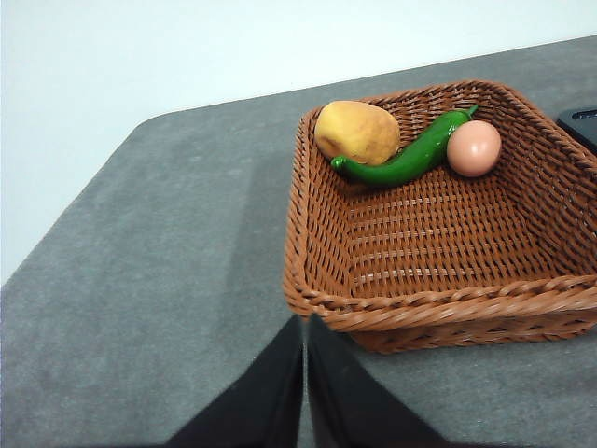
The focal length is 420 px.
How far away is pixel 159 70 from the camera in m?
0.682

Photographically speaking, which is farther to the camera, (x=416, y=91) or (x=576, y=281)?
(x=416, y=91)

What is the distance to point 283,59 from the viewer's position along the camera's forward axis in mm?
684

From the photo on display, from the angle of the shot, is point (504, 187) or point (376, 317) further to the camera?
point (504, 187)

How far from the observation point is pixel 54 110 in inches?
27.78

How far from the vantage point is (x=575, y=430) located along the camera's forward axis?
196 millimetres

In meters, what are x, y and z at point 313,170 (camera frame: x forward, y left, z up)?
(0.329, -0.006, 0.042)

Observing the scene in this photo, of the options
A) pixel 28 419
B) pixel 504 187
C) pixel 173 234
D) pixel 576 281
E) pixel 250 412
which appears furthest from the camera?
pixel 173 234

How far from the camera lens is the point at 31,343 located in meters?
0.307

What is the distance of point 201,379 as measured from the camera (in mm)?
255

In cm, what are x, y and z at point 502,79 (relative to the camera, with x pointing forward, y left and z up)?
(58.1, -26.8, 19.8)

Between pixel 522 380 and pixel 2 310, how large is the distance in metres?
0.381

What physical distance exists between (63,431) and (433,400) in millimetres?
206

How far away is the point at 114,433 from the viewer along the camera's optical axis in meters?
0.235

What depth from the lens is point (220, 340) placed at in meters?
0.278

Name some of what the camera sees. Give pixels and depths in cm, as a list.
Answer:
- small egg (473, 147): 34.6 cm
- yellow-brown potato (357, 131): 34.5 cm
- green pepper (410, 159): 36.8 cm

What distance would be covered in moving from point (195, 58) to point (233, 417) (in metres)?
0.690

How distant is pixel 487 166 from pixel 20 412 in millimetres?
369
